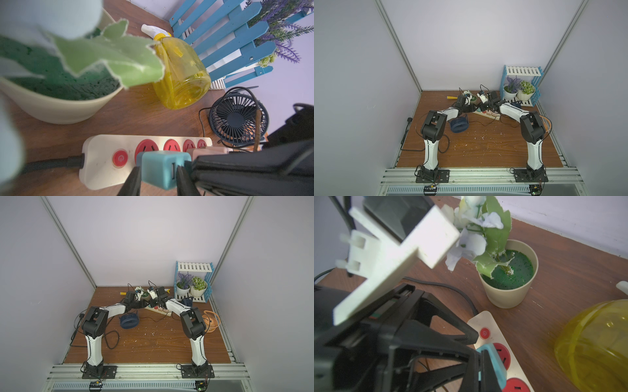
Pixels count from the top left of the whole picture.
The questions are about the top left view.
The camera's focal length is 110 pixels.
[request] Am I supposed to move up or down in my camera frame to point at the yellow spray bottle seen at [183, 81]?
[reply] Up
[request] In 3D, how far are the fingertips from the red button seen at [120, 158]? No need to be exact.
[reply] About 5 cm
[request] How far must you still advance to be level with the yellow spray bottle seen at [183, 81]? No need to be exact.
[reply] About 11 cm
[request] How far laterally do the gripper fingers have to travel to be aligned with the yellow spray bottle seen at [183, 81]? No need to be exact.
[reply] Right by 4 cm
